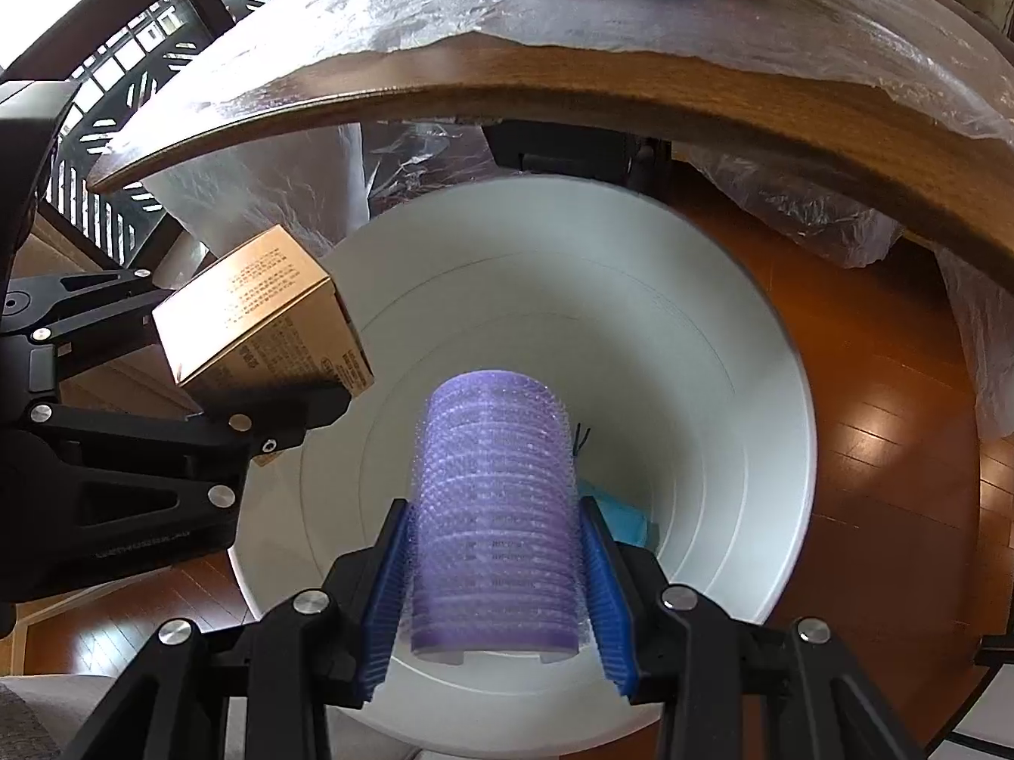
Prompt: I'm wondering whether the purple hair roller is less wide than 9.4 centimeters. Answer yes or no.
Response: Yes.

